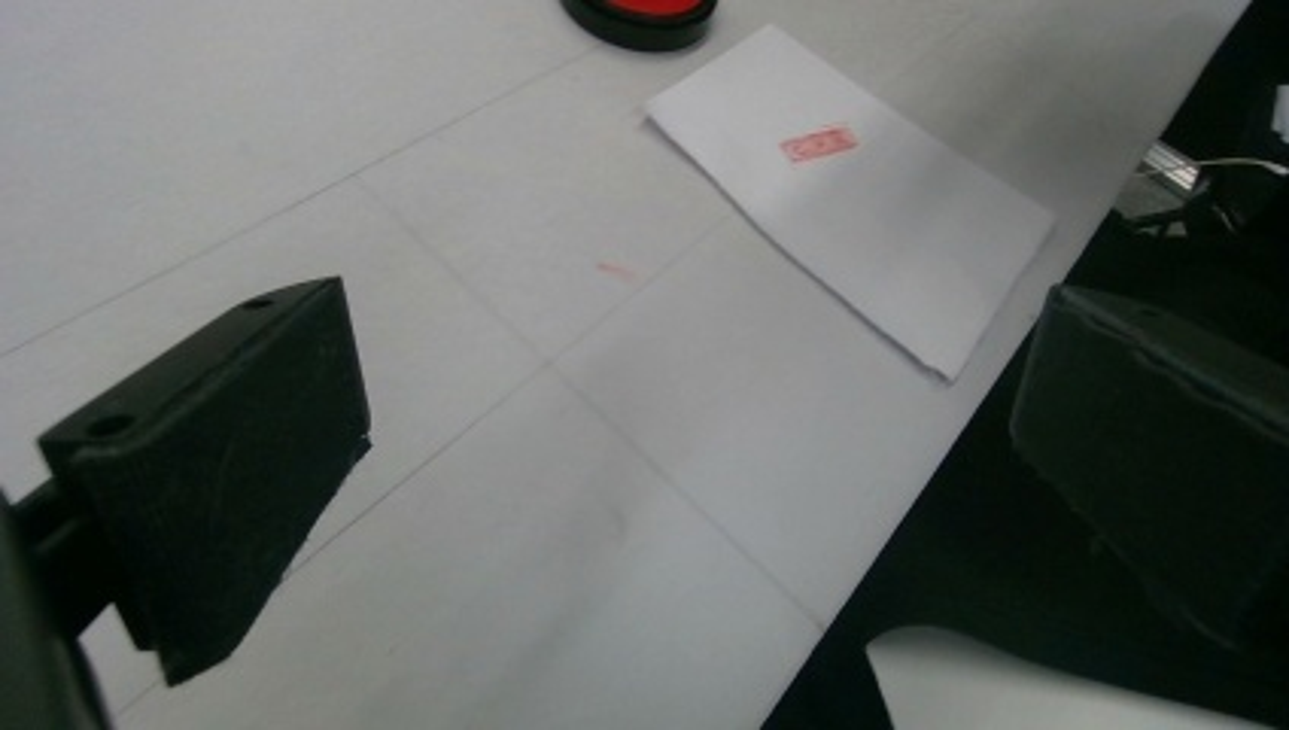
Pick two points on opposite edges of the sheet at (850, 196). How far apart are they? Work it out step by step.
Real span: about 15.1 cm
Edges: (680, 82), (1003, 299)
Span in pixels = sqrt((1003 - 680)^2 + (299 - 82)^2) = 389 px
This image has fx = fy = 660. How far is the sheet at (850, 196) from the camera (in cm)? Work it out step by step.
Distance = focal length * real span / span in pixels = 660 * 15.1 / 389 = 25.6 cm
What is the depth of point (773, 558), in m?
0.18
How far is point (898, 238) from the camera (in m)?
0.25
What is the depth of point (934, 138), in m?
0.29
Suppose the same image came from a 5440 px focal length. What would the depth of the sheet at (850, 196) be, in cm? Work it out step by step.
Distance = focal length * real span / span in pixels = 5440 * 15.1 / 389 = 211.2 cm
